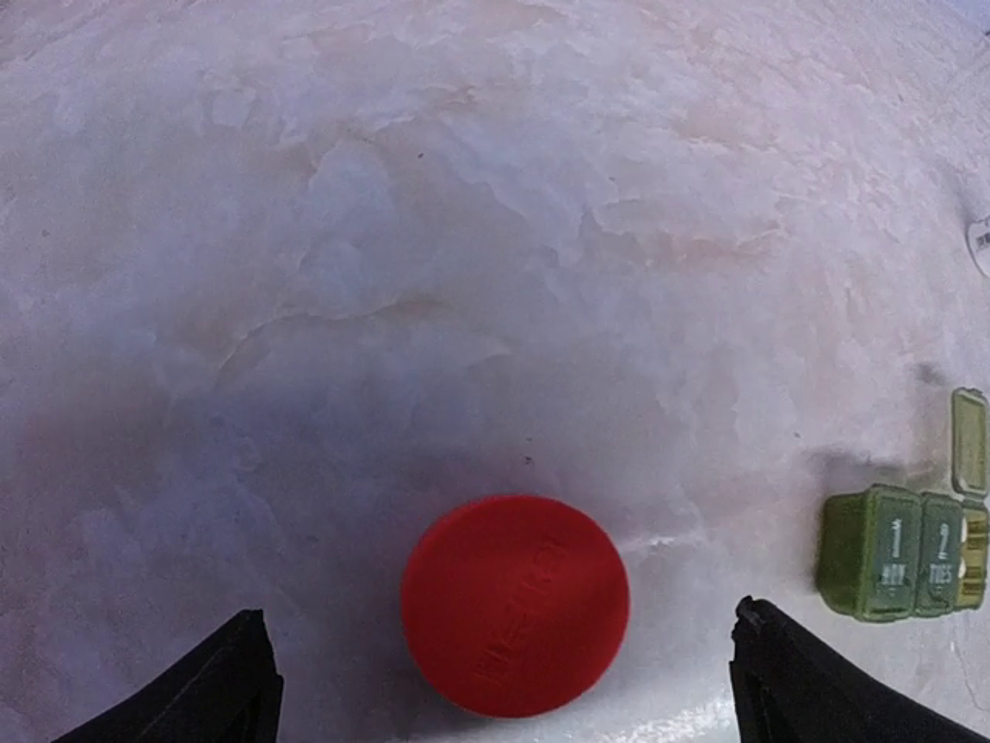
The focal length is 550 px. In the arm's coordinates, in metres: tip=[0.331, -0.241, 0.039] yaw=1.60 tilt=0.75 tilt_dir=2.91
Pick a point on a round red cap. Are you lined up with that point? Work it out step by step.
Round red cap: pixel (514, 584)
Spot straight below the gripper: (490, 631)
Error right in the picture ≈ 0.005 m
Error up in the picture ≈ 0.010 m
Picture right, in the arm's axes = (cos(yaw), sin(yaw)) = (cos(1.60), sin(1.60)) = (-0.029, 1.000)
Picture up, in the arm's axes = (-sin(yaw), cos(yaw)) = (-1.000, -0.029)
Move = error right * picture right + error up * picture up = 0.005 * (-0.029, 1.000) + 0.010 * (-1.000, -0.029) = (-0.010, 0.005) m
Target = tip + move = (0.331, -0.241) + (-0.010, 0.005) = (0.321, -0.236) m
Length of the move = sqrt((-0.010)^2 + 0.005^2) = 0.011 m
Lined up (within 0.02 m)? 0.011 < 0.02, so yes
